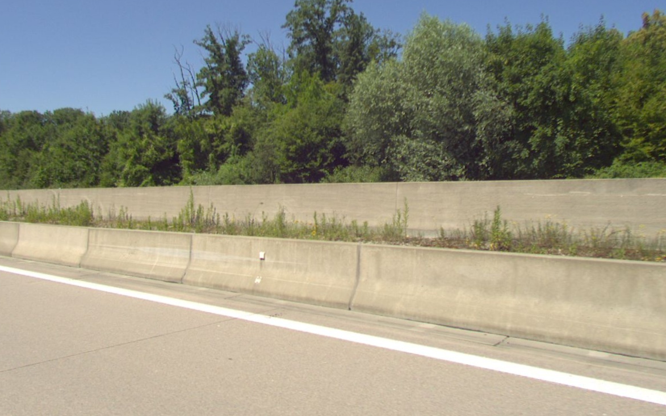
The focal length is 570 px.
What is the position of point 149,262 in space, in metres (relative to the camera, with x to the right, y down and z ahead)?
(-3.36, 0.97, 10.18)

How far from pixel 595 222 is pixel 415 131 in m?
23.4

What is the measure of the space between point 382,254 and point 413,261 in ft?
1.43

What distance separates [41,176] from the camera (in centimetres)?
6344

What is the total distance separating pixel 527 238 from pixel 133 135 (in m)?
50.0

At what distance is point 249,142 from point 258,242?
133ft

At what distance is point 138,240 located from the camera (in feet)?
34.6

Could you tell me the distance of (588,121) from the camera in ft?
94.2

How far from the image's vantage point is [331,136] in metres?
40.0

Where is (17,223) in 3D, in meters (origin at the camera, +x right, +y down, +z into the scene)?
(-8.73, 0.42, 15.12)

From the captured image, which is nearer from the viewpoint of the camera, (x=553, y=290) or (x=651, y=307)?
(x=651, y=307)

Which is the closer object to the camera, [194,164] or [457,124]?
[457,124]

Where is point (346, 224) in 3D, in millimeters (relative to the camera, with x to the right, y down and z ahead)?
(231, 287, 10380)

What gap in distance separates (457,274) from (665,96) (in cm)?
2582

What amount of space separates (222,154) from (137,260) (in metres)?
38.0

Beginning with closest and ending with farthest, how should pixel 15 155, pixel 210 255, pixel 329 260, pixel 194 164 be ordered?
pixel 329 260, pixel 210 255, pixel 194 164, pixel 15 155

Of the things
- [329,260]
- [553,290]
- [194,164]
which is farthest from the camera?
[194,164]

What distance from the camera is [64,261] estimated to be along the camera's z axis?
12.0 metres

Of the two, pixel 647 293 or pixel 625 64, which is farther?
pixel 625 64

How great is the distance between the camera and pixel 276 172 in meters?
40.9

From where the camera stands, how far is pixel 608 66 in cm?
3083

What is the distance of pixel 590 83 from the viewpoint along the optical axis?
96.4 feet

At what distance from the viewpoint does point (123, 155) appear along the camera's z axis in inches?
2097
